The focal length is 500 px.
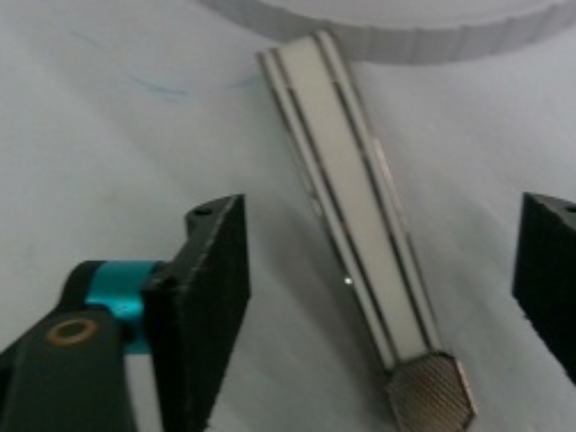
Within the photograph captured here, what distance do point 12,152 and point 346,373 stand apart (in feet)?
0.317

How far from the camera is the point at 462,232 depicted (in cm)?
11.4

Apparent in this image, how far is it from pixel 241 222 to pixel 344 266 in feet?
0.076

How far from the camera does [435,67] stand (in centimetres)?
12.0

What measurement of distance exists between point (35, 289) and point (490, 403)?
10.8cm

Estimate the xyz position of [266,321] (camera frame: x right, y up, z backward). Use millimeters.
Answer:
(-5, -24, -115)

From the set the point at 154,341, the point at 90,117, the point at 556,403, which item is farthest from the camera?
the point at 90,117

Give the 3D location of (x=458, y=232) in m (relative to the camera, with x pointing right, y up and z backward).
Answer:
(0.040, -0.004, -0.114)

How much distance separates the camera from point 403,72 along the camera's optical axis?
0.121 metres

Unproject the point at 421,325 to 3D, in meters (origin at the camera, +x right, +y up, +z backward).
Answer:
(0.028, -0.023, -0.102)

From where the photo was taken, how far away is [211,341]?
0.076 metres

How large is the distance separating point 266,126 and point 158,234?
3.6 centimetres

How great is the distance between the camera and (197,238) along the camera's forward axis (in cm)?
8.0

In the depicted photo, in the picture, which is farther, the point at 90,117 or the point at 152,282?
the point at 90,117

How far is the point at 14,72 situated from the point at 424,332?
4.64 inches

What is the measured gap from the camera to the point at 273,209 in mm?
119

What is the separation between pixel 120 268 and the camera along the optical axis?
7.6 centimetres

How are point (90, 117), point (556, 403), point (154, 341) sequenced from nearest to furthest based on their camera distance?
point (154, 341), point (556, 403), point (90, 117)

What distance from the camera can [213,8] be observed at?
0.417ft

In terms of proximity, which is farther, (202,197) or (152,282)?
(202,197)

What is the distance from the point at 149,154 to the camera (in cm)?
12.4

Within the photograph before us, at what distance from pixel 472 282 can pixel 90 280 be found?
81mm

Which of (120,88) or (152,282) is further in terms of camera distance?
(120,88)
